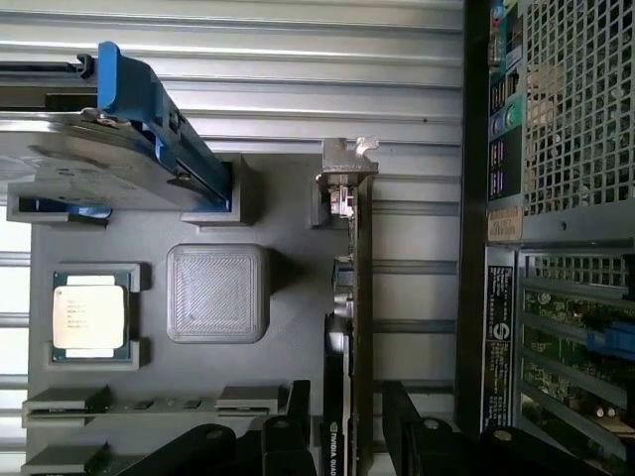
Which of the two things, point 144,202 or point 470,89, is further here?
point 470,89

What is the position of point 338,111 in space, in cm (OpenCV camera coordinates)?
(1.5, -8.8, 26.3)

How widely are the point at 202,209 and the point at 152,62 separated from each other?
11.5cm

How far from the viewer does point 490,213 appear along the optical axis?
0.236m

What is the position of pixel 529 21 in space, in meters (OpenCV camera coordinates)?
(0.111, -0.115, 0.201)

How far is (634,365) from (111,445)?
0.276 m

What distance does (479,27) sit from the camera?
0.800 feet

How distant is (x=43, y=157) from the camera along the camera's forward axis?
129 mm

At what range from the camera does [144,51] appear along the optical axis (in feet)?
0.855

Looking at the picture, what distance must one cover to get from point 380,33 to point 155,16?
0.502 ft

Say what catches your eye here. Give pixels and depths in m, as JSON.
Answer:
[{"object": "CPU", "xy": [89, 316], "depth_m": 0.233}, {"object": "grey parts holder", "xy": [288, 328], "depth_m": 0.252}, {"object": "gpu", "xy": [350, 297], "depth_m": 0.179}]

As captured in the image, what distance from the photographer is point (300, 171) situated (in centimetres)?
25.6

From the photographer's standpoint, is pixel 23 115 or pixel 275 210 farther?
pixel 275 210

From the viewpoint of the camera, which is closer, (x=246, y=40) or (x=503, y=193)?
(x=503, y=193)

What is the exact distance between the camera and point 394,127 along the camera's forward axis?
10.37 inches

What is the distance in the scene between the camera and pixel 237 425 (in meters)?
0.232

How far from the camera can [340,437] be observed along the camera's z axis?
0.580ft

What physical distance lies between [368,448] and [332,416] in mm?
94
